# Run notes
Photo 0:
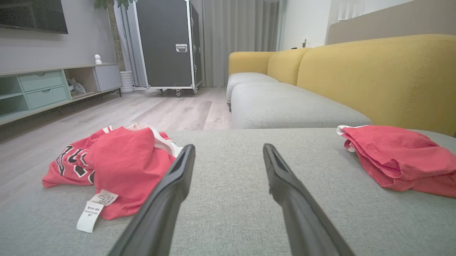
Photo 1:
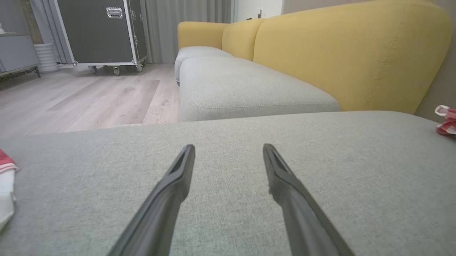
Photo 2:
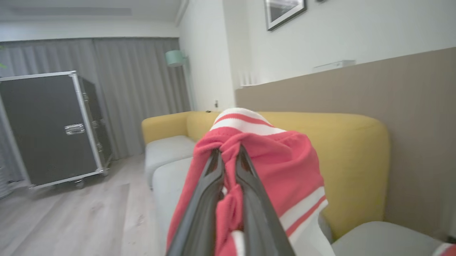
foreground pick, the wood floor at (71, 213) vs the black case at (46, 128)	the wood floor
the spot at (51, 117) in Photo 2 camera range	176.1 centimetres
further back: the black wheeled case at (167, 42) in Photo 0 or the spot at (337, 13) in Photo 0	the black wheeled case at (167, 42) in Photo 0
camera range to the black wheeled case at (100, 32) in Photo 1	190.8 centimetres
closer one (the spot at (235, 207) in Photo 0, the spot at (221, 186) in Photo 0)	the spot at (235, 207) in Photo 0
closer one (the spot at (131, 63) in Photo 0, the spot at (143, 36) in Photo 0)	the spot at (143, 36) in Photo 0
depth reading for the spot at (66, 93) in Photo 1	153.6 centimetres
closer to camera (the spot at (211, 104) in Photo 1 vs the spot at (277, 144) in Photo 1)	the spot at (277, 144) in Photo 1
